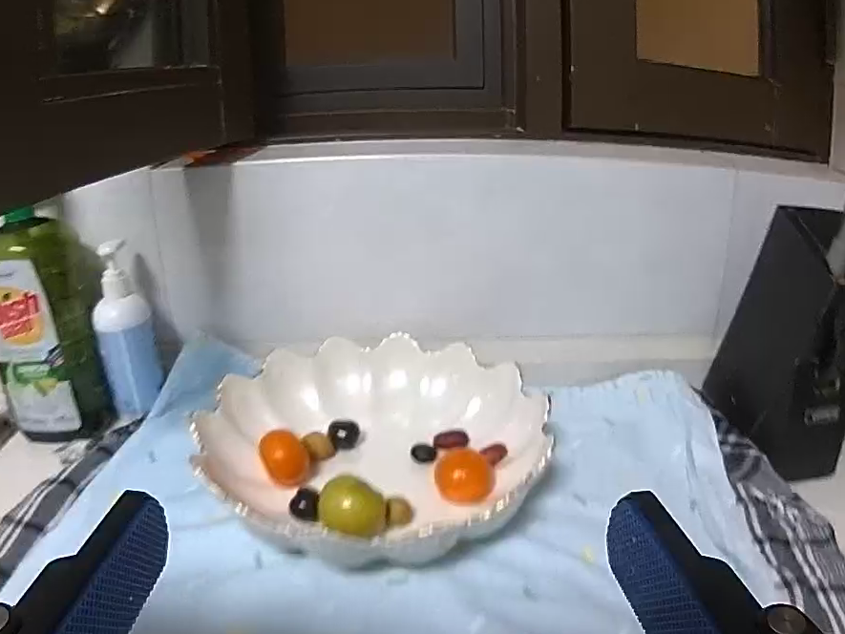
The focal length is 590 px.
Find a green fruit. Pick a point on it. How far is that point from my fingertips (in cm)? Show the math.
Where the fingertips would meet: pixel (392, 487), depth: about 12.9 cm
Green fruit: pixel (349, 505), depth: about 38.4 cm
Forward = object depth - fingertip depth = 38.4 - 12.9 = 25.5 cm
Right of the fingertips: about -2.6 cm
Down from the fingertips: about 8.5 cm
Straight-line distance = sqrt(forward^2 + right^2 + down^2) = sqrt(25.5^2 + (-2.6)^2 + 8.5^2) = 27.0 cm
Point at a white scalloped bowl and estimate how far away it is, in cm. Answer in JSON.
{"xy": [403, 393], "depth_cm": 55.5}
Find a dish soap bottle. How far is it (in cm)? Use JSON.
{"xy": [36, 285], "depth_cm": 46.5}
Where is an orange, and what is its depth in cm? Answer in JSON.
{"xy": [281, 450], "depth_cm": 44.8}
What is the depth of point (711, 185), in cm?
51.5
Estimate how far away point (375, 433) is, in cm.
53.1
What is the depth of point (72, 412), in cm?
51.9
